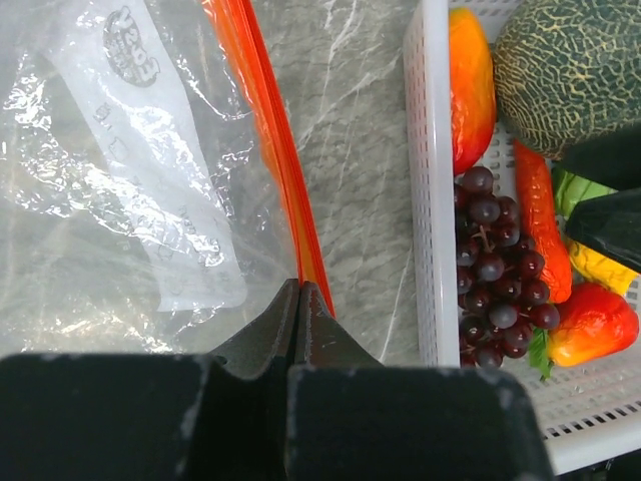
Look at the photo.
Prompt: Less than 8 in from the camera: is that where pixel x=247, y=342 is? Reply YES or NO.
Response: YES

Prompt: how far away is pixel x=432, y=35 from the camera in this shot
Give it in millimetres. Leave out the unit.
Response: 195

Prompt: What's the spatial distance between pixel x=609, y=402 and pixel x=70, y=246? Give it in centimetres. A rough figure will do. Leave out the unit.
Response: 42

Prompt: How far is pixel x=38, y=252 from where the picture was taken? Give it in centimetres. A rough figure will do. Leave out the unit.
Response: 26

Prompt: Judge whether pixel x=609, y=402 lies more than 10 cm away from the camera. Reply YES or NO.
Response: YES

